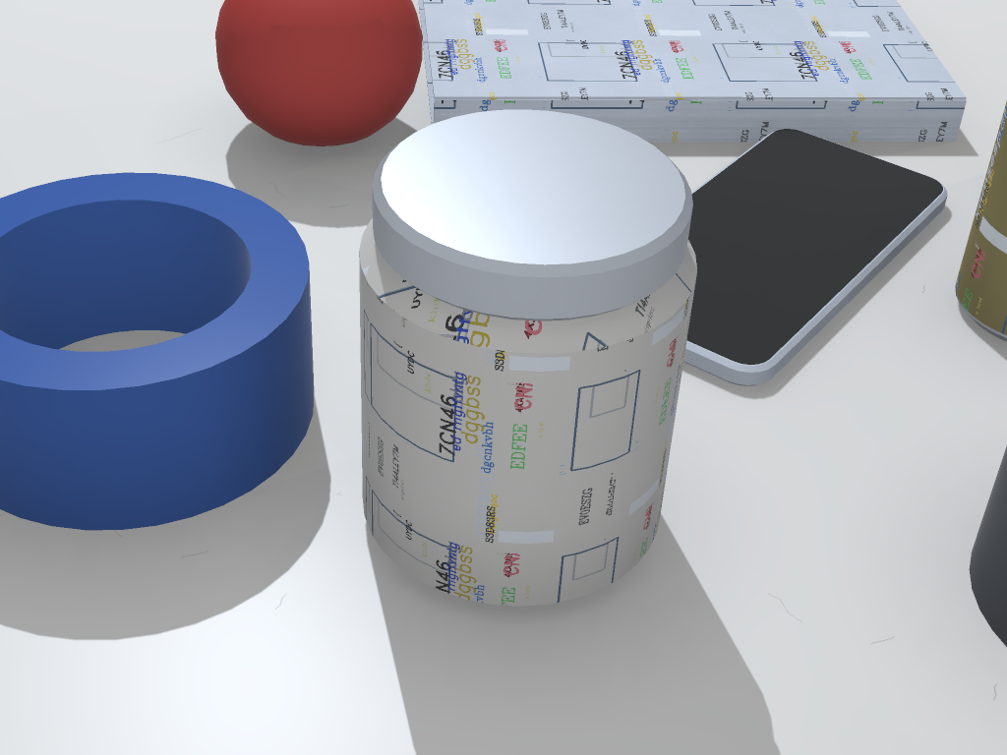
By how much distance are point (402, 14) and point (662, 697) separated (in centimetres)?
28.6

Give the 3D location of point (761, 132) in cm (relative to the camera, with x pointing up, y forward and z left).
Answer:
(9.7, 59.0, -10.2)

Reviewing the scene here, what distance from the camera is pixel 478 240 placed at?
32.8cm

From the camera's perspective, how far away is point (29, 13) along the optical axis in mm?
655

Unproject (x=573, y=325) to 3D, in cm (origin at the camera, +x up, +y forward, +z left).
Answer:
(1.1, 33.2, -1.6)

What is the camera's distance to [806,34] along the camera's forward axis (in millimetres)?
630

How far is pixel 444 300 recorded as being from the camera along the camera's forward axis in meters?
0.332

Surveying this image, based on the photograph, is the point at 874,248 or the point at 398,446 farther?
the point at 874,248

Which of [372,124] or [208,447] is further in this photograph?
[372,124]

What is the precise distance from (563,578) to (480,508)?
3.2cm

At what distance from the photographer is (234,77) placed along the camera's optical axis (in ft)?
1.776

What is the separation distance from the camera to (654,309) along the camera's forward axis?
341mm

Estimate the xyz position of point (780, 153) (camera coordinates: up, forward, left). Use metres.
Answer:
(0.085, 0.569, -0.106)

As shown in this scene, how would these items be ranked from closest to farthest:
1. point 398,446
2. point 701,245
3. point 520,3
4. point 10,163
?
point 398,446 < point 701,245 < point 10,163 < point 520,3

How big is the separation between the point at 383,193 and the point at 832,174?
0.871 ft

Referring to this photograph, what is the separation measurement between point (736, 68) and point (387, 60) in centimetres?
15.0

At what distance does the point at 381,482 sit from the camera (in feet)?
1.240

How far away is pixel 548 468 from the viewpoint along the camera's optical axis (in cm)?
35.1

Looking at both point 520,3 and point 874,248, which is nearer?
point 874,248

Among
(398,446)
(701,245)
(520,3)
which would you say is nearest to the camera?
(398,446)

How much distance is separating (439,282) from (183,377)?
0.282 ft

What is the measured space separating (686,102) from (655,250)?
263mm

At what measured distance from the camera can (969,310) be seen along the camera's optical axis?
0.495 metres
